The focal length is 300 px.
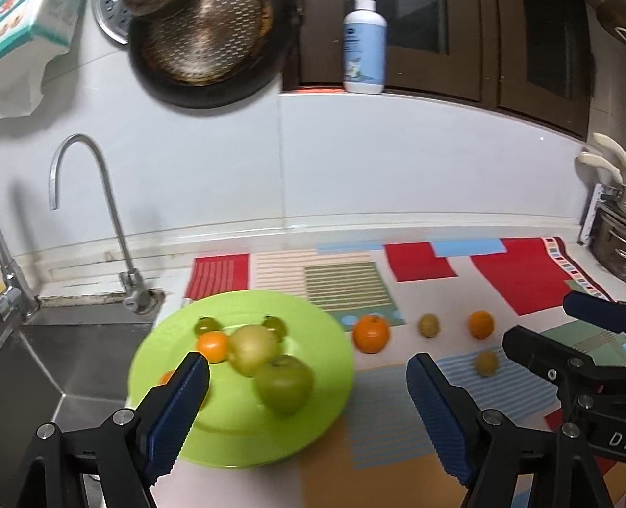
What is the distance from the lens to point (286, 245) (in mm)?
463

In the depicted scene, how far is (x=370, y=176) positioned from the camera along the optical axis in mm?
442

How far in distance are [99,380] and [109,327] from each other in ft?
0.313

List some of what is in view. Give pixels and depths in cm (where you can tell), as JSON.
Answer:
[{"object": "soap bottle", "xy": [364, 42], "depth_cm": 34.5}, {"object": "lime-green plate", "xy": [311, 414], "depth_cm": 22.1}, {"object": "yellow-green apple", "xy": [252, 347], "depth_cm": 24.9}, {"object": "steel sink", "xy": [17, 364]}, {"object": "green apple", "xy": [284, 382], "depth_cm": 21.4}]

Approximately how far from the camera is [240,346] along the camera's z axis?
0.816 feet

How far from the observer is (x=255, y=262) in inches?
17.23

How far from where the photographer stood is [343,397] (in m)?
0.232

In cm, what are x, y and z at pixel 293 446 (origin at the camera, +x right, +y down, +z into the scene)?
(-1.4, 14.3, 19.2)

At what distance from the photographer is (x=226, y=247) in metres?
0.450

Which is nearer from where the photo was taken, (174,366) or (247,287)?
(174,366)

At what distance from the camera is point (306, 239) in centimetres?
46.4

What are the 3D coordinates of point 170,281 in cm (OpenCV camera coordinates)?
(-21.6, 4.0, 42.1)

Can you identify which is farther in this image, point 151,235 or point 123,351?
point 151,235

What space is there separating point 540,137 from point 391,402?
1.814 ft

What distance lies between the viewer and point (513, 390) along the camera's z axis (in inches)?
9.29

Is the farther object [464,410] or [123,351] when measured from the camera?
[123,351]

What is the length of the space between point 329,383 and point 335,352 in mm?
36

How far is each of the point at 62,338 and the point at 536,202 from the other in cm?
89.7
